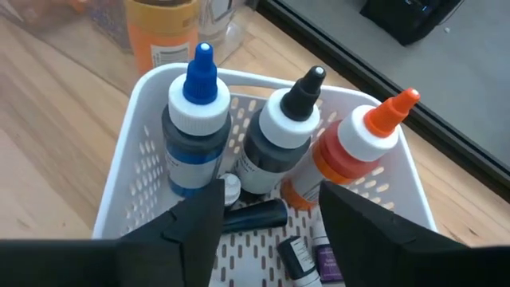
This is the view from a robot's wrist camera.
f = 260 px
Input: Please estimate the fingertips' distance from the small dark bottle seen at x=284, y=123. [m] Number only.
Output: 0.030
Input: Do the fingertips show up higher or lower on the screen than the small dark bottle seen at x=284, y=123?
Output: lower
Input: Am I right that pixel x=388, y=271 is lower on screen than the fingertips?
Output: yes
